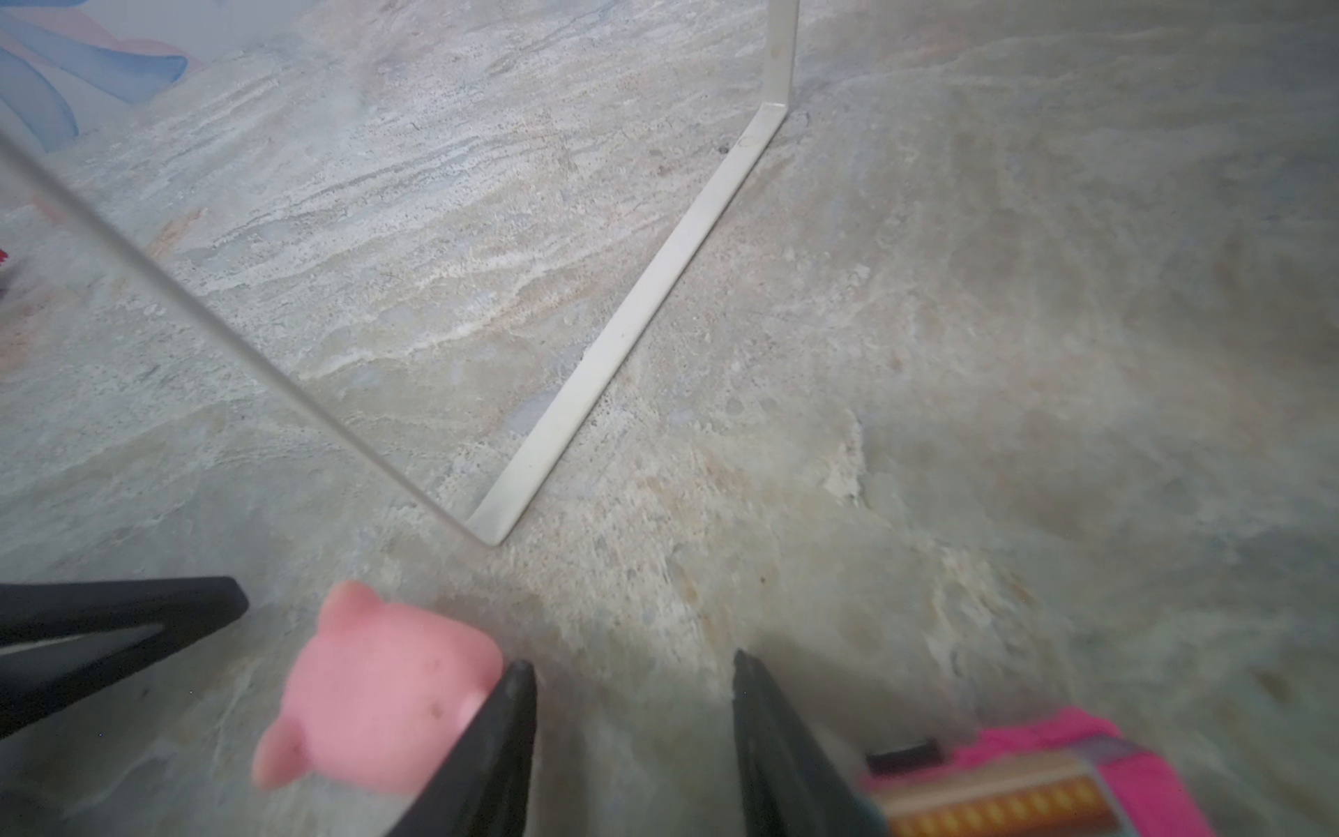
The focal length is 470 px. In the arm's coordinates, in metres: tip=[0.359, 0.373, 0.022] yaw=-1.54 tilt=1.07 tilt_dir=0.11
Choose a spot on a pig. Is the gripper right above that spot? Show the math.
Pig: at (384, 710)
Spot straight below the gripper: (635, 689)
Offset right in the picture ≈ -0.043 m
Offset up in the picture ≈ -0.005 m
Picture right, in the arm's axes = (cos(yaw), sin(yaw)) = (cos(-1.54), sin(-1.54)) = (0.031, -1.000)
Picture up, in the arm's axes = (-sin(yaw), cos(yaw)) = (1.000, 0.031)
Move = offset right * picture right + offset up * picture up = -0.043 * (0.031, -1.000) + (-0.005) * (1.000, 0.031) = (-0.006, 0.043) m
Goal = tip + move = (0.359, 0.373) + (-0.006, 0.043) = (0.353, 0.416) m
Length of the move = sqrt((-0.006)^2 + 0.043^2) = 0.043 m
Lined up (within 0.02 m)? 0.043 >= 0.02, so no
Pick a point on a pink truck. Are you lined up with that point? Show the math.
Pink truck: at (1043, 783)
Spot straight below the gripper: (635, 689)
Offset right in the picture ≈ 0.059 m
Offset up in the picture ≈ -0.015 m
Picture right, in the arm's axes = (cos(yaw), sin(yaw)) = (cos(-1.54), sin(-1.54)) = (0.031, -1.000)
Picture up, in the arm's axes = (-sin(yaw), cos(yaw)) = (1.000, 0.031)
Move = offset right * picture right + offset up * picture up = 0.059 * (0.031, -1.000) + (-0.015) * (1.000, 0.031) = (-0.013, -0.059) m
Goal = tip + move = (0.359, 0.373) + (-0.013, -0.059) = (0.346, 0.314) m
Length of the move = sqrt((-0.013)^2 + (-0.059)^2) = 0.060 m
Lined up (within 0.02 m)? 0.060 >= 0.02, so no
